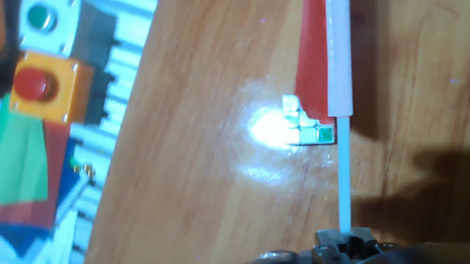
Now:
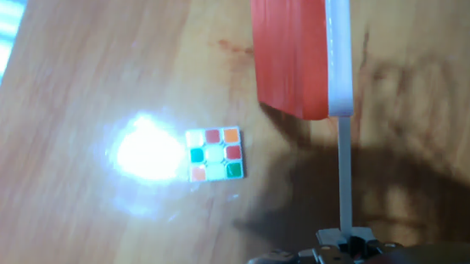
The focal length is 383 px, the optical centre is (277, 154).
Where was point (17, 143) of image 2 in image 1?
[151, 106]
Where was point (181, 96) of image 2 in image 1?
[285, 63]
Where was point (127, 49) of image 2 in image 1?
[239, 21]
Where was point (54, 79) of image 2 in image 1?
[180, 50]
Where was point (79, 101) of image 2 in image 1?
[198, 70]
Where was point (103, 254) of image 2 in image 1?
[214, 204]
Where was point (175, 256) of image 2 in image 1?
[273, 214]
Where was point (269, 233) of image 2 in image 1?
[364, 201]
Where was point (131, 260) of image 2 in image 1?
[236, 212]
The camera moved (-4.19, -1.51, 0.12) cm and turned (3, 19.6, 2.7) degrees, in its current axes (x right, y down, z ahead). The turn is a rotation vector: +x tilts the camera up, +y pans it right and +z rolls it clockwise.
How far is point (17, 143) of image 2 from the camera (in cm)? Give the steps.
In image 1: (151, 106)
Lens distortion: small
Corrected for the turn = (151, 106) rotated by (-3, -19.6, -2.7) degrees = (-21, 129)
Shift in x = -21 - 17 = -38 px
Pixels from centre = -21 - 277 = -298 px
Depth = (focal length × move right - pixels from centre × move ahead) / shift = (383 × (-4.19) - (-298) × 0.12) / (-38) = (-1604.77 - (-35.76)) / (-38) = -1569.01 / (-38) = 41.3 cm
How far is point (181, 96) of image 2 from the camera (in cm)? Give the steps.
In image 1: (285, 63)
Lens distortion: small
Corrected for the turn = (285, 63) rotated by (-3, -19.6, -2.7) degrees = (146, 83)
Shift in x = 146 - 181 = -35 px
Pixels from centre = 146 - 277 = -131 px
Depth = (focal length × move right - pixels from centre × move ahead) / shift = (383 × (-4.19) - (-131) × 0.12) / (-35) = (-1604.77 - (-15.72)) / (-35) = -1589.05 / (-35) = 45.4 cm
